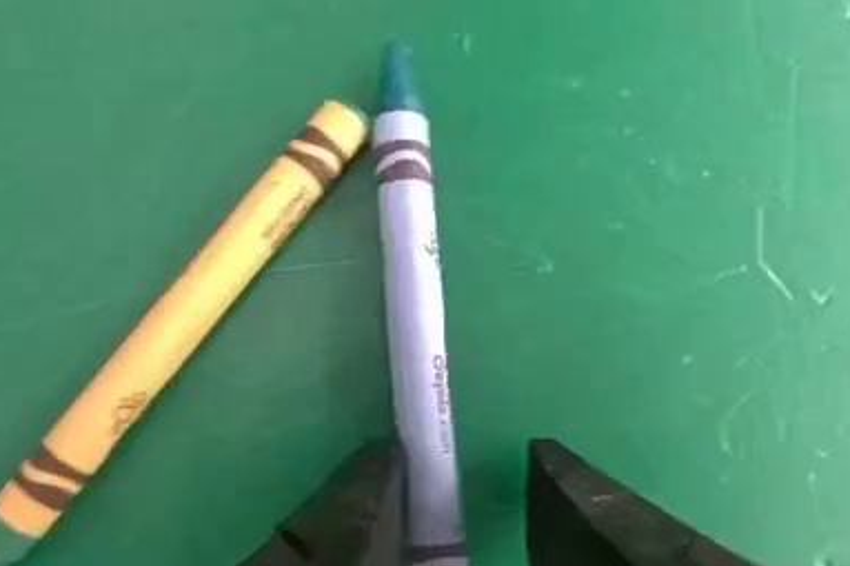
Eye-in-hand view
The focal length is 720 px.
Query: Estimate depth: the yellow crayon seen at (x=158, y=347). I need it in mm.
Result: It's about 102 millimetres away.
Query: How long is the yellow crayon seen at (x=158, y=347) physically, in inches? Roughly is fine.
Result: 3 inches, roughly.
